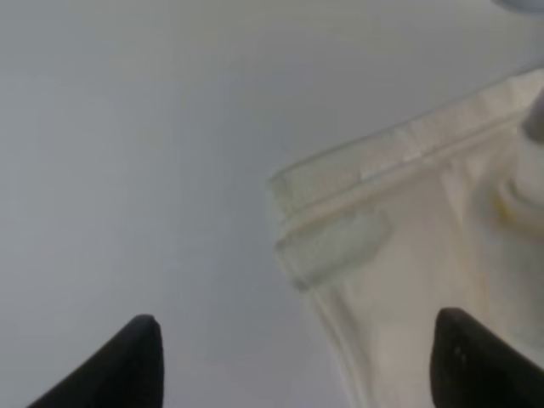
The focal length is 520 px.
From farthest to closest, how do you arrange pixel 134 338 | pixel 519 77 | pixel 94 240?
pixel 94 240 → pixel 519 77 → pixel 134 338

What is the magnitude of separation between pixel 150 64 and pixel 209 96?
32 mm

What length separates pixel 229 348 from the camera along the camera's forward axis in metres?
0.266

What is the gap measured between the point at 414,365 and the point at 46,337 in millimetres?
194

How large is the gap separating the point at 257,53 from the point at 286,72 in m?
0.016

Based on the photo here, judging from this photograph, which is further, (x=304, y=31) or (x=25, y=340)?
(x=25, y=340)

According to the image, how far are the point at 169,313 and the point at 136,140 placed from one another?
3.53 inches

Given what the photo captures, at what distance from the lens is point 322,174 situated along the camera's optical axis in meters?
0.239

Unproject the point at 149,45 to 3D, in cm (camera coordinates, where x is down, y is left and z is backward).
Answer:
(-7.2, 5.6, -24.1)

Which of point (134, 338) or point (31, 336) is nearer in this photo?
point (134, 338)

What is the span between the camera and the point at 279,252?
25.1 centimetres

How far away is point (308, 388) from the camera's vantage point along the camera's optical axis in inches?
10.31

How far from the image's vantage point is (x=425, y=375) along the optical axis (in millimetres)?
248

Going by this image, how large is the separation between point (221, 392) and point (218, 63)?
0.166 m

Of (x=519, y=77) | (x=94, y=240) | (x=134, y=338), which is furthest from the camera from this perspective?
(x=94, y=240)

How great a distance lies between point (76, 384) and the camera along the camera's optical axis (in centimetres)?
8.0

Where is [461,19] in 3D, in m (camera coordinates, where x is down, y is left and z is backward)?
(-0.075, -0.079, -0.216)

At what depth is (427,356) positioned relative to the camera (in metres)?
0.247

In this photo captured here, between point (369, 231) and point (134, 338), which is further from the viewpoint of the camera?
point (369, 231)

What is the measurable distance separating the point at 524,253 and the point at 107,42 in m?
0.212

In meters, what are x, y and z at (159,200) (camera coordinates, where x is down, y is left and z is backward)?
(-0.001, 0.055, -0.256)

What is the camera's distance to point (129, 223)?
0.859 ft

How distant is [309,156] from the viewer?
238 millimetres
